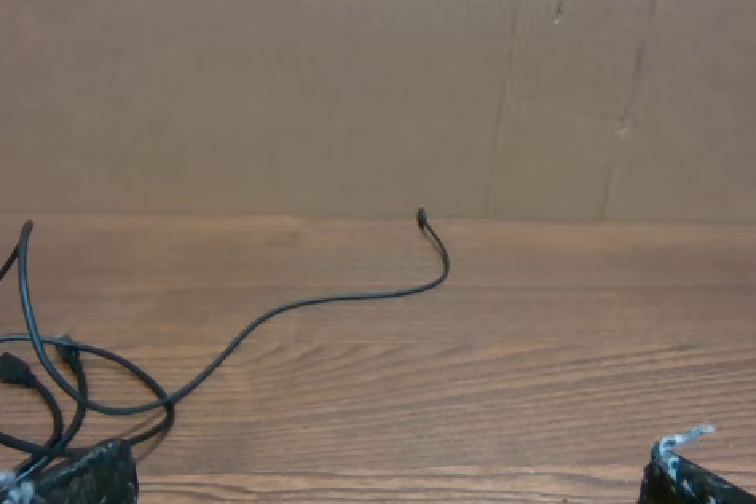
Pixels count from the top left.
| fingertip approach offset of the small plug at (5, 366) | 22.3 centimeters |
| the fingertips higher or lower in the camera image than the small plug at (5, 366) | Lower |
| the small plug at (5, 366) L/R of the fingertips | Left |
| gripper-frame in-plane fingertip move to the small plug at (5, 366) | 26.9 centimeters to the left / 13.1 centimeters down |
